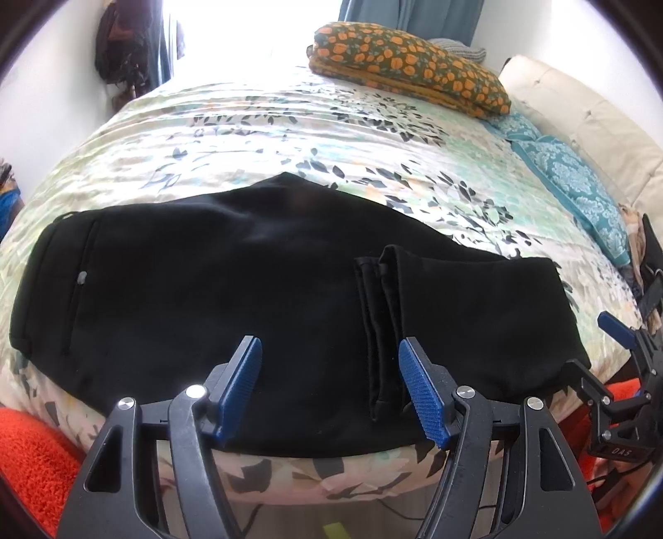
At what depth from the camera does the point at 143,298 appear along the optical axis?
0.529ft

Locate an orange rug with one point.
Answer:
[33, 456]

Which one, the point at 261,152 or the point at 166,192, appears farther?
the point at 261,152

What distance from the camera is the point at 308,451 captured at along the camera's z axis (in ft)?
0.431

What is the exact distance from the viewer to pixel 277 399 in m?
0.146

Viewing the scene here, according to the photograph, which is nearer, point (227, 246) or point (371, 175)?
point (227, 246)

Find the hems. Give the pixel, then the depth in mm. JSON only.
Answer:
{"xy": [379, 324], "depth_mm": 180}

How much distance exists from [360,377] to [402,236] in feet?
0.466

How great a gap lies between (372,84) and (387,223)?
97.2cm

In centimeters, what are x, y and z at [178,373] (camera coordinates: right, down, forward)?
(-9.9, 6.6, 14.0)

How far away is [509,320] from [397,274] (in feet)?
0.447

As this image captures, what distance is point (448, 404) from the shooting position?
67mm

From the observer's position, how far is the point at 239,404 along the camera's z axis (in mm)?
80

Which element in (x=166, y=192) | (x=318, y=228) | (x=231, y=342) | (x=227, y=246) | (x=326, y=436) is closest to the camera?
(x=326, y=436)

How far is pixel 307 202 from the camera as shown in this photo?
239 millimetres

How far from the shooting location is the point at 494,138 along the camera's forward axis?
0.770m

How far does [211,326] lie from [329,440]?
0.111 m

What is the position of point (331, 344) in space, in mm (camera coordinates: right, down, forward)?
(2, 50, 177)

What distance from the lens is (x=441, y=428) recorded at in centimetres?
6.2
